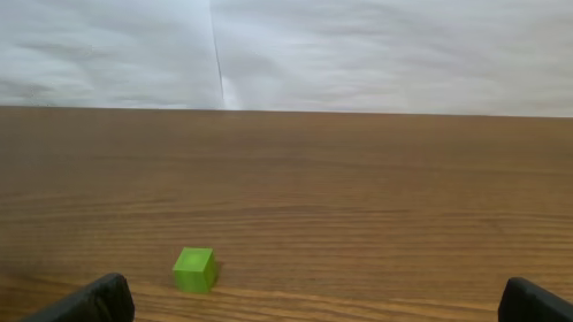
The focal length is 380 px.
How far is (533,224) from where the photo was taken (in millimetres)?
360

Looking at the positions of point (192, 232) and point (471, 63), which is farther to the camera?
point (471, 63)

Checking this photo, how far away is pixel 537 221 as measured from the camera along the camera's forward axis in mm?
364

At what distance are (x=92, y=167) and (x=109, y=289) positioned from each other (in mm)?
479

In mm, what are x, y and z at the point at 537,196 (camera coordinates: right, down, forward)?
(282, 39, 400)

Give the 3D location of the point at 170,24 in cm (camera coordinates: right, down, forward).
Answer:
(-17.8, -21.1, 61.0)

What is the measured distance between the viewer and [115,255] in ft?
1.202

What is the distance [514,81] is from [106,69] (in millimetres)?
662

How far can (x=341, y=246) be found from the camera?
1.161 ft

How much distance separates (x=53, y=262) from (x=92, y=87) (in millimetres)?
416

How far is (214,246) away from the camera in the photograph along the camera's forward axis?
1.205ft

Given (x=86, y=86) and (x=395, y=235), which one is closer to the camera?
(x=395, y=235)

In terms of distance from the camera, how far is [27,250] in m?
0.382

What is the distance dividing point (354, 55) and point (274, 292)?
0.400 m

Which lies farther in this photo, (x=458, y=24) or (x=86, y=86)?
(x=86, y=86)

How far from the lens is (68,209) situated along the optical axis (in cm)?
43.8

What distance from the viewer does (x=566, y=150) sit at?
0.481 meters
